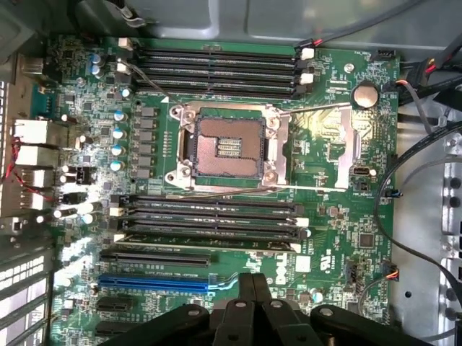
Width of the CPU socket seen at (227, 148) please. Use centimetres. 6 centimetres
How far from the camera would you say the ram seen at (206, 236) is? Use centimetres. 24 centimetres
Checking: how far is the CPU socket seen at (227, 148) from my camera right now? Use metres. 0.24 metres
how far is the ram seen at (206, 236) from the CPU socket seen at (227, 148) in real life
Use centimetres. 8 centimetres
